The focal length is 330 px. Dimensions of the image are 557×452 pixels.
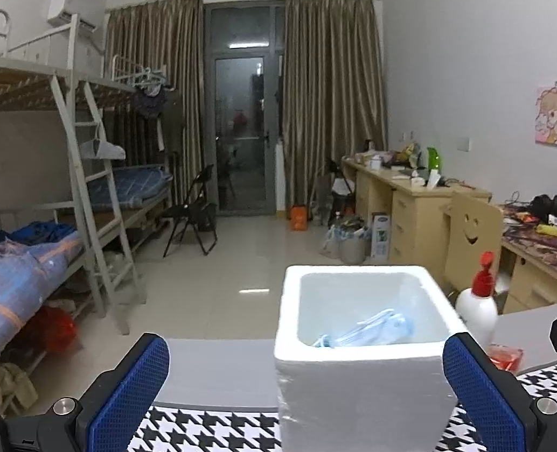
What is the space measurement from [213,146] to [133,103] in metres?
1.363

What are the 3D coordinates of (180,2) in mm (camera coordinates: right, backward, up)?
(-1204, -3134, 2619)

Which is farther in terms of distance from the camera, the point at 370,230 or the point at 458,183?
the point at 370,230

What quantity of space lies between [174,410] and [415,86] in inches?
125.68

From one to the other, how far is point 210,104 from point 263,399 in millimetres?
3753

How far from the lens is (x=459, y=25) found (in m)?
1.833

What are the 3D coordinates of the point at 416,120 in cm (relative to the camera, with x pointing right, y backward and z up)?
(127.5, -281.8, 100.9)

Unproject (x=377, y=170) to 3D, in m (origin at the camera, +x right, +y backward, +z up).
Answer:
(0.801, -2.585, 0.457)

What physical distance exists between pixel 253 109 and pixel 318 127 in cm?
79.8

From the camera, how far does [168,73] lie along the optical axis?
11.073 feet

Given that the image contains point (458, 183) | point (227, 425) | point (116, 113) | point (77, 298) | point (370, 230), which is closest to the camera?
point (227, 425)

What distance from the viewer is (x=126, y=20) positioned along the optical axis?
316.5 centimetres

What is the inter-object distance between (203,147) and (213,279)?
1.879m

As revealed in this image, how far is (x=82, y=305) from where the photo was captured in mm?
1798

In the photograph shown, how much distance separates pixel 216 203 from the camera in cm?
404.7

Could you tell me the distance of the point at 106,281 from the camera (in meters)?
1.611

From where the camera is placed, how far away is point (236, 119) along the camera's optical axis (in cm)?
377.6

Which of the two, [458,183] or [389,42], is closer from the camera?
[458,183]

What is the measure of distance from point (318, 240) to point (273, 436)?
287.3cm

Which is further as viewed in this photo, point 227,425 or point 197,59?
point 197,59

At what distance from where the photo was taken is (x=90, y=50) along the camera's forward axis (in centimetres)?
299.8

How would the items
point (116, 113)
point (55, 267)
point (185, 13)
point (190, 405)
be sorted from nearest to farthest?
point (190, 405), point (55, 267), point (185, 13), point (116, 113)

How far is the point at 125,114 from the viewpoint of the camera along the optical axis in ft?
11.405
